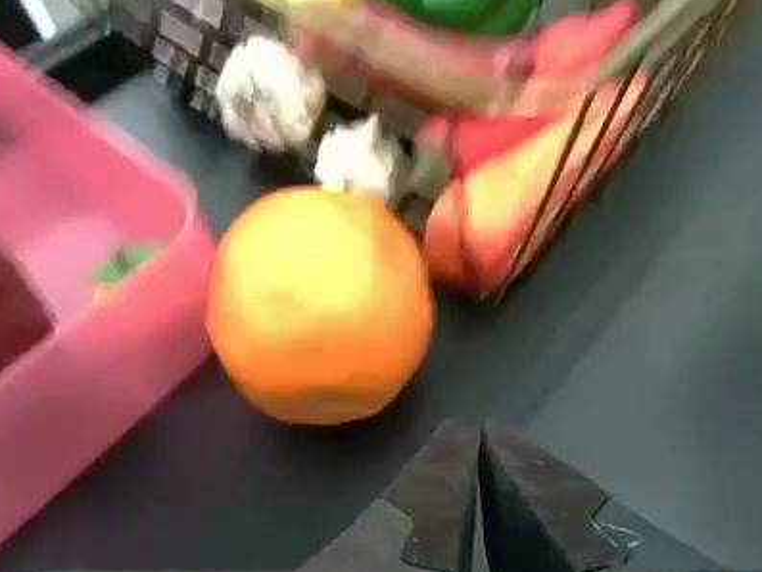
1. I'd like to know the width of the round orange toy fruit. Use a full sentence.
To fit around the round orange toy fruit, the fingers should spread 0.066 meters.
2. Report the depth value at the round orange toy fruit. Use a full sentence.
The camera depth at the round orange toy fruit is 0.169 meters.
